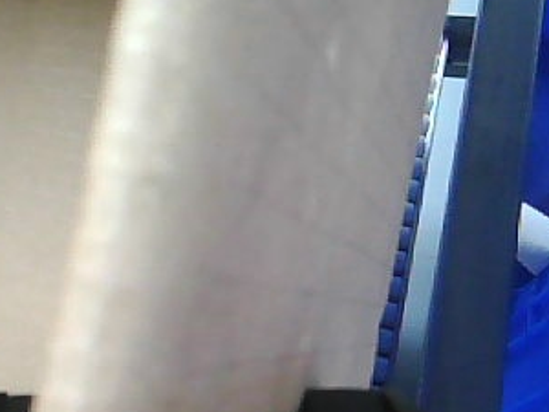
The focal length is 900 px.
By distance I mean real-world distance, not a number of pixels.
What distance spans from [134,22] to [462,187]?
407 mm

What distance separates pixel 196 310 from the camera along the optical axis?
7.4 cm

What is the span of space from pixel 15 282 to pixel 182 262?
0.911ft

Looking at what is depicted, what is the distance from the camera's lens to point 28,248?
333 mm

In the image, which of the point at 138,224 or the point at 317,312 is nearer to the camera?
the point at 138,224

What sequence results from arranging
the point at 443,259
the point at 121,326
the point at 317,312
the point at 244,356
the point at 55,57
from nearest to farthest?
the point at 121,326, the point at 244,356, the point at 317,312, the point at 55,57, the point at 443,259

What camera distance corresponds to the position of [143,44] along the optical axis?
0.226 ft

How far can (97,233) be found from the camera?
67 millimetres

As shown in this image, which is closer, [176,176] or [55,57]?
[176,176]

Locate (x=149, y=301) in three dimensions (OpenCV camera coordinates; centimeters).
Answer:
(-1.0, 0.7, 6.8)

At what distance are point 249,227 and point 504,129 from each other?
416mm

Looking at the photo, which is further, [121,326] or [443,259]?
[443,259]

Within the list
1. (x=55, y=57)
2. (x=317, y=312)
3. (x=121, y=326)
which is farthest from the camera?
(x=55, y=57)

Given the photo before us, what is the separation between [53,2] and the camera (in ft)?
1.125

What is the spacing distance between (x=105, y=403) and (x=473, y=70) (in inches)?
18.28

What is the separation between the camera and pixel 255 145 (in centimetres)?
8.2

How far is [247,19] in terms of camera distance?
77mm

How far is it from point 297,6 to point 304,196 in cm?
2.4

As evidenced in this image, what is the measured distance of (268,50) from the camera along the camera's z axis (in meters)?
0.082

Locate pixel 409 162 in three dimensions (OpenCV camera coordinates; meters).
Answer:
(0.028, -0.009, 0.197)

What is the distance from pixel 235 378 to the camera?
3.33 inches

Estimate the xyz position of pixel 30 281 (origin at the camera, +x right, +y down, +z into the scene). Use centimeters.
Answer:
(-9.1, 2.8, 33.2)

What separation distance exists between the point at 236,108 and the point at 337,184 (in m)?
0.047
